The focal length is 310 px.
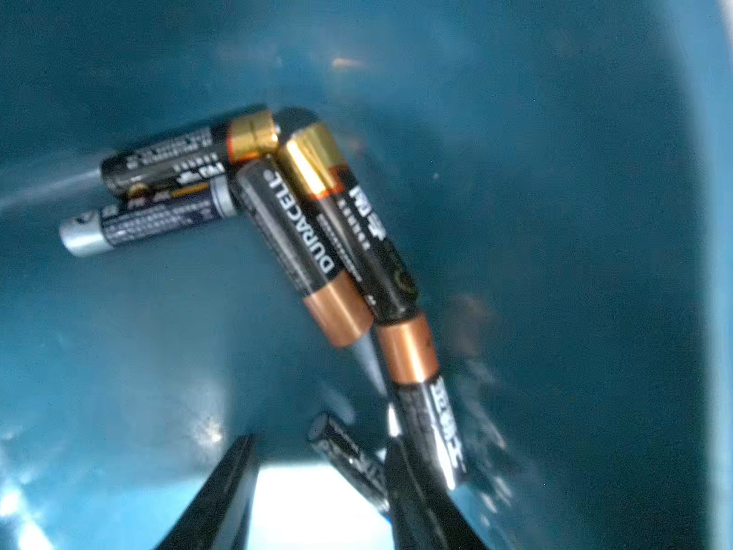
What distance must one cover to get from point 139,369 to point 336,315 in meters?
0.06

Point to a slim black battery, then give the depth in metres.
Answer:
[344, 452], 0.093 metres

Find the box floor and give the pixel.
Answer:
[568, 190]

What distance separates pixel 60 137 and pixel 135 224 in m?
0.03

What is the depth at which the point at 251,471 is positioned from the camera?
0.262 ft

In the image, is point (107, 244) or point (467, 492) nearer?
point (107, 244)

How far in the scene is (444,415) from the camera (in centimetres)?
8.9

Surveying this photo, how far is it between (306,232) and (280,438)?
62mm

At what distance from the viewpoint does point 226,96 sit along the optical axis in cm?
7.7

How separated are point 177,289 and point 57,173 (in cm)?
4.2

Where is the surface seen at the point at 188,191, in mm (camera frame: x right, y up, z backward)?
(-47, 20, -75)

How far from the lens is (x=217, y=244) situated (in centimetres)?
8.2

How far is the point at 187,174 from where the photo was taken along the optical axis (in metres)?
0.08

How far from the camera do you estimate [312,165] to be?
75 mm

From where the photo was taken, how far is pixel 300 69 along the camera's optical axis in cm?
7.8

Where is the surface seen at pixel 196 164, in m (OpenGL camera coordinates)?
(-0.045, 0.027, -0.075)

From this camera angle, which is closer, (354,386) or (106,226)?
(106,226)

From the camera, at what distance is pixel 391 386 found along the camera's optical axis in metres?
0.10
